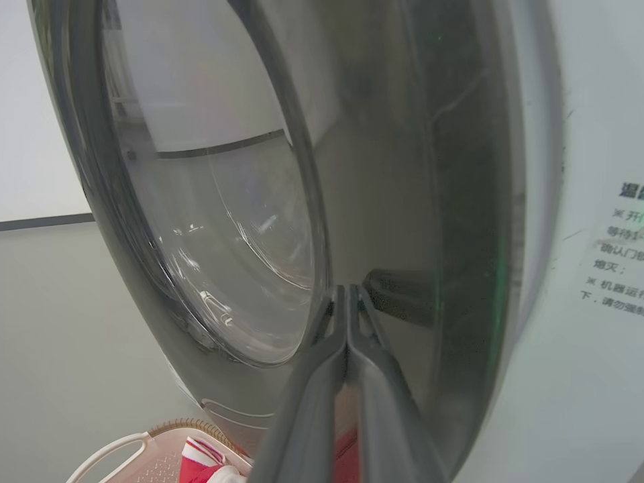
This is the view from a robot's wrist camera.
The distance between the lens and the spot at pixel (612,131) is 7.6 cm.
The extra depth of the spot at pixel (104,284) over the spot at pixel (1,444) is 42.0 cm.
Between the spot at pixel (612,131) and the spot at pixel (104,284), the distance is 110.5 cm.
By my estimate, the spot at pixel (12,421) is 55.2 cm from the camera.
The distance of the spot at pixel (129,347) from the spot at pixel (68,344) is about 14.2 cm.
In the depth comparison of the spot at pixel (41,292) and the spot at pixel (129,347), the closer one is the spot at pixel (129,347).
